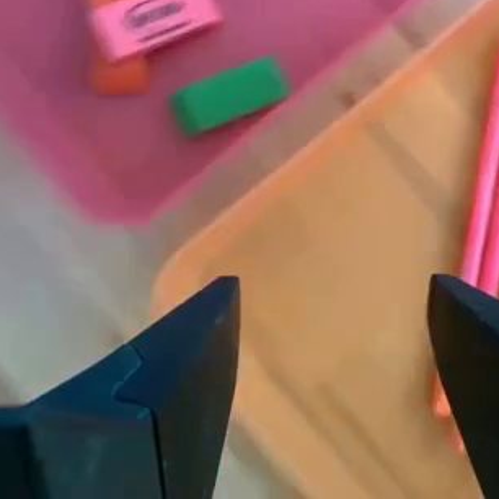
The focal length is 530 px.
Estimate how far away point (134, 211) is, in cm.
22.0
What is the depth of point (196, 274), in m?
0.222
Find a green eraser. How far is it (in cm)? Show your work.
Pixel: (227, 97)
Edges: (177, 116), (283, 73)
Size in the image = √((283 − 177)² + (116 − 73)²) = 114 px
True size ≈ 4.9 cm
Depth = focal length × true size ÷ size in the image = 530 × 4.9 ÷ 114 = 22.8 cm
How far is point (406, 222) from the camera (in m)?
0.238
